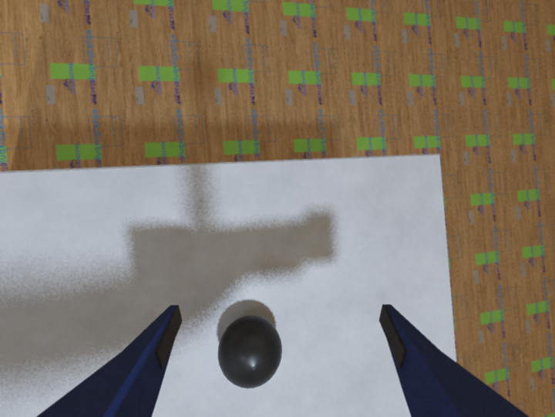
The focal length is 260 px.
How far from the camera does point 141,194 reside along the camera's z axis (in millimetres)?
245

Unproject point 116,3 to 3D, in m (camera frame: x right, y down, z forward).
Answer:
(-0.553, -0.705, 0.908)

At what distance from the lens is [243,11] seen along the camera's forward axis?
0.997m

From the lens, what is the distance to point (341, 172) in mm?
286

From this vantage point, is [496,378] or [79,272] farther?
[496,378]

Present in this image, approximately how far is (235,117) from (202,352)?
87.5 cm

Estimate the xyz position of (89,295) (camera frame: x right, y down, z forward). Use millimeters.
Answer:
(-168, 77, 235)

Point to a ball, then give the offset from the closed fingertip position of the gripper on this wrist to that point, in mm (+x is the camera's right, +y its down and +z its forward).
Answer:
[250,351], offset (-23, 56, 64)

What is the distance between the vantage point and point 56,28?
870mm

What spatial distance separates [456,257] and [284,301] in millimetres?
1201

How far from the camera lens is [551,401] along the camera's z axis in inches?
49.71

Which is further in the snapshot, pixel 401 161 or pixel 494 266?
pixel 494 266

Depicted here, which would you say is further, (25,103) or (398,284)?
(25,103)

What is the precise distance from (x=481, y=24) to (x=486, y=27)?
0.092ft

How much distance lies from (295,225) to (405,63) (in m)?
1.198

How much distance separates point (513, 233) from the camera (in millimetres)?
1236

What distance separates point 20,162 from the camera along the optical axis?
2.762 ft

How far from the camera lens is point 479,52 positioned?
3.993ft
